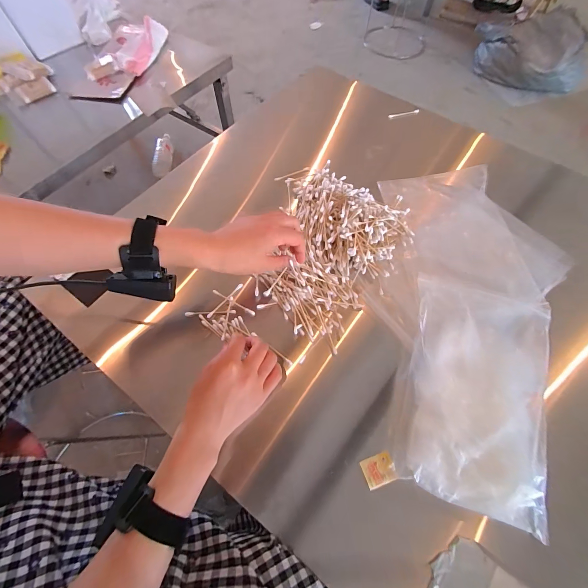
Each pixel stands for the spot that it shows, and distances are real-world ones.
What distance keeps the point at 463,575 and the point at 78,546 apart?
1.321 ft

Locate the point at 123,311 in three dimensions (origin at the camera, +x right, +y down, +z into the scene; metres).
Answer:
(-0.318, 0.032, 0.534)

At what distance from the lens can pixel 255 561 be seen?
0.283m

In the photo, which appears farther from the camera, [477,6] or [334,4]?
[334,4]

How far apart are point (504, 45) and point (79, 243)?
84.74 inches

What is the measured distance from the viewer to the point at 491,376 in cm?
36.0

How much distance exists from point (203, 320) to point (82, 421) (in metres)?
0.669

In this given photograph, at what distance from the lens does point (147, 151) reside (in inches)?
51.62

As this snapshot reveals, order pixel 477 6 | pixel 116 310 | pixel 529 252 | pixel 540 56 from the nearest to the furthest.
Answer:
pixel 529 252
pixel 116 310
pixel 540 56
pixel 477 6

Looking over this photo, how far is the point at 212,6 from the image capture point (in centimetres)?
191.3

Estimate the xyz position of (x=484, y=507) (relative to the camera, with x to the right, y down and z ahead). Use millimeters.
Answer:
(199, 223, 300)

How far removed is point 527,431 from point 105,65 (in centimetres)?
108.1

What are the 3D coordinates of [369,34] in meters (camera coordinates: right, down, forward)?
(0.502, -1.722, 1.899)

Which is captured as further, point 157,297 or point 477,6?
point 477,6

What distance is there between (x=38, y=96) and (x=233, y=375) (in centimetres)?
85.1

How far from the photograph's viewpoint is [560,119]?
1.576 meters

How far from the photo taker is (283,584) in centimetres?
27.3

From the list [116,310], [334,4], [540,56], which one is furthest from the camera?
[334,4]

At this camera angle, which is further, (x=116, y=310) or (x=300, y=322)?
(x=116, y=310)

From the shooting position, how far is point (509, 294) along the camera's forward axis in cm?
42.8

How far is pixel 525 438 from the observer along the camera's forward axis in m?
0.319

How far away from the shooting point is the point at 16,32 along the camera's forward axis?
681 mm

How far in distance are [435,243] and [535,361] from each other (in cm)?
21.9
